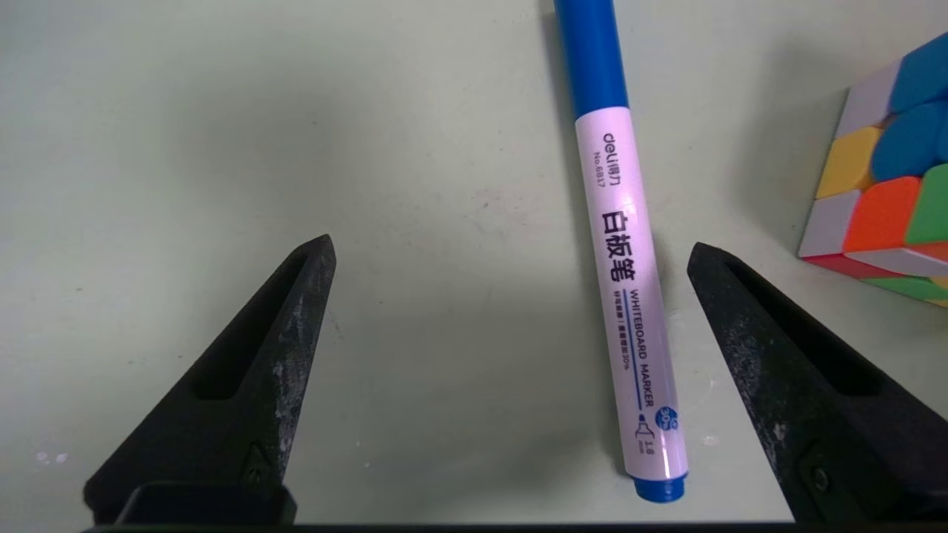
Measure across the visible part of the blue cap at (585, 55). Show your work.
Actual size: about 1.5 cm
Edges: (566, 59), (619, 49)
Size in pixels = sqrt((619 - 566)^2 + (59 - 49)^2) = 54 px
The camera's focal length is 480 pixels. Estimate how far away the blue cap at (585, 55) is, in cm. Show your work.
Depth = focal length * actual size / size in pixels = 480 * 1.5 / 54 = 13.3 cm
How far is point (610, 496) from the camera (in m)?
0.139
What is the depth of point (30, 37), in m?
0.150
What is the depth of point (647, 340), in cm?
12.5
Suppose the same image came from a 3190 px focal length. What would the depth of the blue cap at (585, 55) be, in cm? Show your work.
Depth = focal length * actual size / size in pixels = 3190 * 1.5 / 54 = 88.6 cm
